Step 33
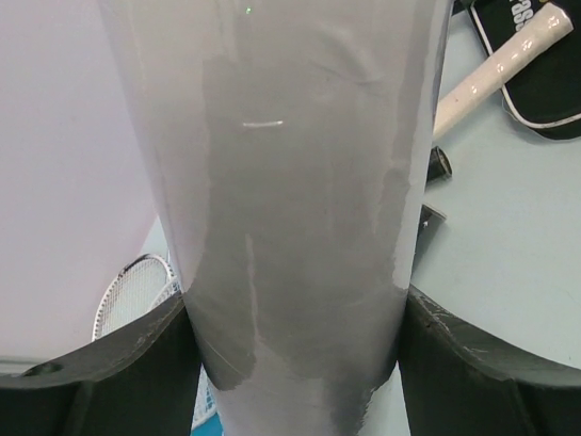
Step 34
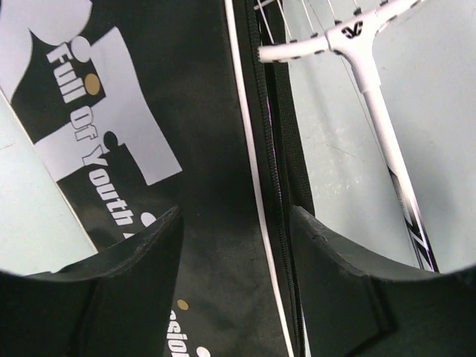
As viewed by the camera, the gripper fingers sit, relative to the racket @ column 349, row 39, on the left.
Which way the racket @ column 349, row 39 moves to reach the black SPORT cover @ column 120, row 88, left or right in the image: left.
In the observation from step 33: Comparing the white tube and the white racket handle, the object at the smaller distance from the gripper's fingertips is the white tube.
